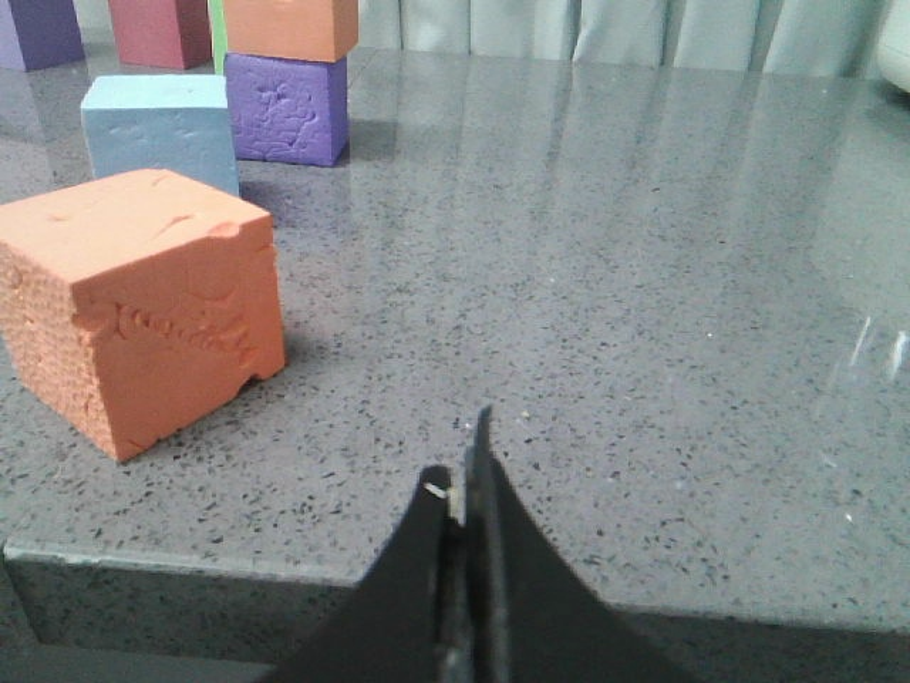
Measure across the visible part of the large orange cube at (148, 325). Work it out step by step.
Real size: about 8.6 cm
Edges: (110, 177), (176, 430)
Apparent size = sqrt((176 - 110)^2 + (430 - 177)^2) = 261 px
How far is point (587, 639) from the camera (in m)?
0.067
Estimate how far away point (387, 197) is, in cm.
38.7
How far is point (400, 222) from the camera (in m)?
0.360
